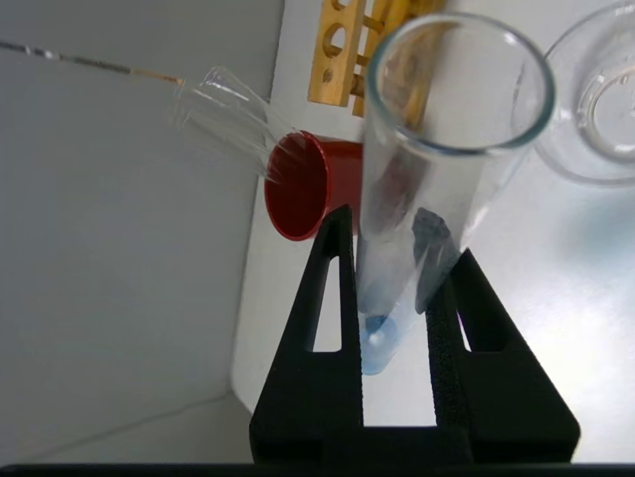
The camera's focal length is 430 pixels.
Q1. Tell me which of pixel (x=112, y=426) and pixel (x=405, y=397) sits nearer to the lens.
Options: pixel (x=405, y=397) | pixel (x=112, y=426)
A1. pixel (x=405, y=397)

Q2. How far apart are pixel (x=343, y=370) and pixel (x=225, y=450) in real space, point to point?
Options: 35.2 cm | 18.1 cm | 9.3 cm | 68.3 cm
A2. 68.3 cm

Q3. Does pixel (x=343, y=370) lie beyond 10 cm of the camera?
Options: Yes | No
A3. No

